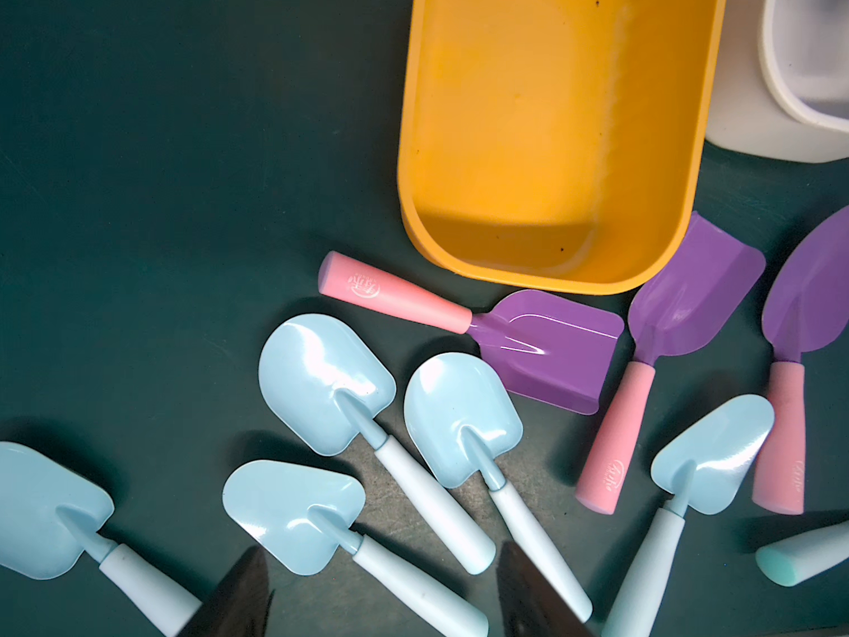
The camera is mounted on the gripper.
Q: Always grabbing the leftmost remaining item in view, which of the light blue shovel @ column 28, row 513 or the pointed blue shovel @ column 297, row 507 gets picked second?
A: the pointed blue shovel
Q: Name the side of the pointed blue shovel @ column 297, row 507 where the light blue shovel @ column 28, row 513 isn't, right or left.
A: right
